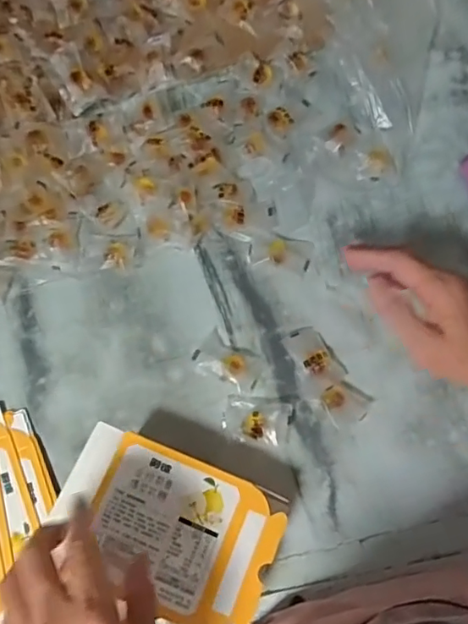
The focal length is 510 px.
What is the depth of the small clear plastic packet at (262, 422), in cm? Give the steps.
Endpoints: (224, 411), (288, 428)
Real span ≈ 5.4 cm
Apparent span = √((288 − 224)² + (428 − 411)²) = 66 px
Distance = focal length × real span ÷ apparent span = 510 × 5.4 ÷ 66 = 41.7 cm
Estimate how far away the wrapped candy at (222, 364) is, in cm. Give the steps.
Endpoints: (198, 346), (257, 383)
Real span ≈ 5.8 cm
Apparent span = √((257 − 198)² + (383 − 346)²) = 70 px
Distance = focal length × real span ÷ apparent span = 510 × 5.8 ÷ 70 = 42.3 cm
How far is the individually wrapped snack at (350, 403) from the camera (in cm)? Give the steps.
Endpoints: (323, 390), (364, 418)
Real span ≈ 4.1 cm
Apparent span = √((364 − 323)² + (418 − 390)²) = 50 px
Distance = focal length × real span ÷ apparent span = 510 × 4.1 ÷ 50 = 41.8 cm
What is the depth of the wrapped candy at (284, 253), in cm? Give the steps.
Endpoints: (249, 247), (311, 259)
Real span ≈ 5.7 cm
Apparent span = √((311 − 249)² + (259 − 247)²) = 63 px
Distance = focal length × real span ÷ apparent span = 510 × 5.7 ÷ 63 = 46.1 cm
